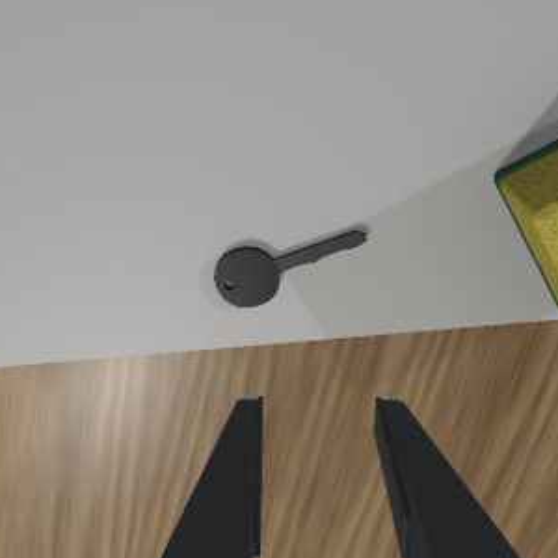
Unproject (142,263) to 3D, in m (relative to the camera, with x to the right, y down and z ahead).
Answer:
(-0.051, -0.007, 0.223)

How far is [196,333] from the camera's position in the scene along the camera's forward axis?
238 millimetres

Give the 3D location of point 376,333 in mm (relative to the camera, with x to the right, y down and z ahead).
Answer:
(37, 19, 237)

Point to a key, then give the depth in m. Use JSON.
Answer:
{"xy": [266, 270], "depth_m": 0.220}

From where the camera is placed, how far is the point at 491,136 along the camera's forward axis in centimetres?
19.9

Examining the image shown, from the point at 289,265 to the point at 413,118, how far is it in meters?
0.067

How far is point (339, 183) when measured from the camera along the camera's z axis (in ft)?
0.680

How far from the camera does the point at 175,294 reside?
229mm

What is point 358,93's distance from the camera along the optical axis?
0.192m

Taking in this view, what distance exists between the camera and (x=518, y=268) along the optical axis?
0.223 meters

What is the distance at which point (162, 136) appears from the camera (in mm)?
199

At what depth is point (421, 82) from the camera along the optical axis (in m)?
0.190
